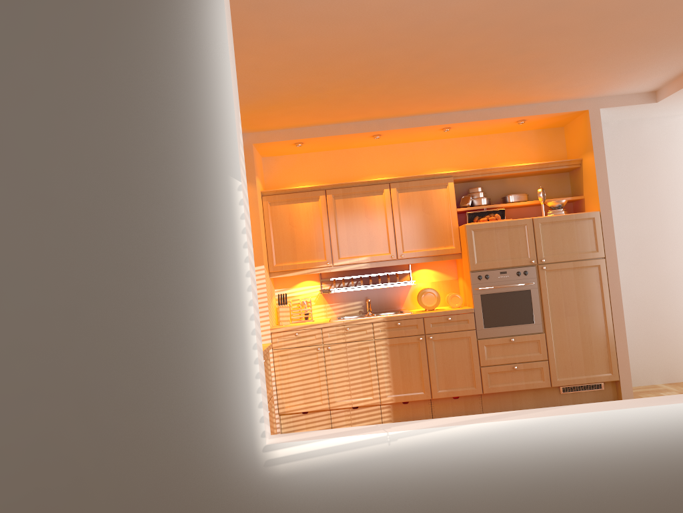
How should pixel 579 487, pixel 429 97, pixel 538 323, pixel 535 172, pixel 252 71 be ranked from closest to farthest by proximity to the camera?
pixel 579 487, pixel 252 71, pixel 429 97, pixel 538 323, pixel 535 172

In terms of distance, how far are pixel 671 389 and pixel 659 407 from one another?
4518mm

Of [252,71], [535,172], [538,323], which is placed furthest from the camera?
[535,172]

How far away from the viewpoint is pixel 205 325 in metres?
1.67

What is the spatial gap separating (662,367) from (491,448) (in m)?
4.95

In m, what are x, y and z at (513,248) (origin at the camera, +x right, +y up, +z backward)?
(1.52, 0.07, -5.22)

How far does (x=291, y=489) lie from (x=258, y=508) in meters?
0.11

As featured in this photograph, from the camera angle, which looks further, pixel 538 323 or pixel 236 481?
pixel 538 323

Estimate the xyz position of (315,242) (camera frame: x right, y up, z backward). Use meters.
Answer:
(-0.25, 0.13, -5.50)

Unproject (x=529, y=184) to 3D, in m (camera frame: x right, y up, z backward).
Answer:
(1.85, 0.71, -5.83)

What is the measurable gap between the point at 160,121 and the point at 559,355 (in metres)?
4.44

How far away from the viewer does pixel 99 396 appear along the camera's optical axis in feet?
5.46

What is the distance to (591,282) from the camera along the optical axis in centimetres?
521

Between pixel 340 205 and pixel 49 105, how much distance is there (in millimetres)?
3909

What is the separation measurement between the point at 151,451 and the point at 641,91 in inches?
202

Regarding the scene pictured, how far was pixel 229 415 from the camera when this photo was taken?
166cm

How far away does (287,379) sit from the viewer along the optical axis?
5197mm

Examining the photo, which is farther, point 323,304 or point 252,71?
point 323,304

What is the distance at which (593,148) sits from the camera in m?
5.24

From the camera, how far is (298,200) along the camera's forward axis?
552 cm

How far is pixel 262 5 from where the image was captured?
114 inches

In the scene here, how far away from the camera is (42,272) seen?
168 cm
